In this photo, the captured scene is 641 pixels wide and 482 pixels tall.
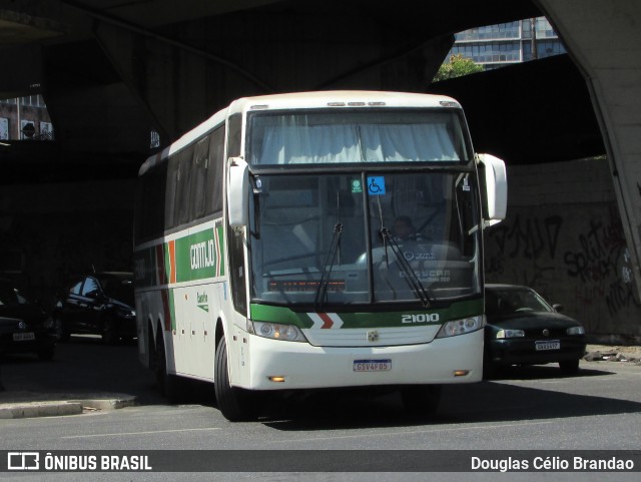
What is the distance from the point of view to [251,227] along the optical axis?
38.3ft

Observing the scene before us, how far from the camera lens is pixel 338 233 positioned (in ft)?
38.3

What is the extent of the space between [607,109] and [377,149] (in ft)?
33.3

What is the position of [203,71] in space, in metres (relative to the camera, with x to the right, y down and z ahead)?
(-3.22, -4.67, 33.25)

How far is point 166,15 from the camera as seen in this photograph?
30.0m

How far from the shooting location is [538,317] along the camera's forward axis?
60.6 feet

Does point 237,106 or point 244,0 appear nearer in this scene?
point 237,106

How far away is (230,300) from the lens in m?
12.4

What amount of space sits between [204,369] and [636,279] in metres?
10.3

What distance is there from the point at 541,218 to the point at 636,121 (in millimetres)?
5023

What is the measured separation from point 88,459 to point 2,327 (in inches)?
557

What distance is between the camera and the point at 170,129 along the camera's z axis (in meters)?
33.2

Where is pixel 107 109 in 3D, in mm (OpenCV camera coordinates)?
(-8646, -5330, 48969)

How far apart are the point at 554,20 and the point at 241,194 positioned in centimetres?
1165

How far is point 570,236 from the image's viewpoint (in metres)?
25.1

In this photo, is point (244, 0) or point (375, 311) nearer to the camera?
point (375, 311)

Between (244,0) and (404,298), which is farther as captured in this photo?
(244,0)

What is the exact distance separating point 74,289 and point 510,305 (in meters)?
14.7

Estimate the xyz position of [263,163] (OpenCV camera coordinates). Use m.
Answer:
(-0.56, -0.76, 11.88)

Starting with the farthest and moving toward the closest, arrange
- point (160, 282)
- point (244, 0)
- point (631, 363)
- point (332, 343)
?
1. point (244, 0)
2. point (631, 363)
3. point (160, 282)
4. point (332, 343)

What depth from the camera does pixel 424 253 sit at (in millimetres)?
11820

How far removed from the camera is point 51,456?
1009 cm

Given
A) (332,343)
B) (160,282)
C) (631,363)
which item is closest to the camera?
(332,343)
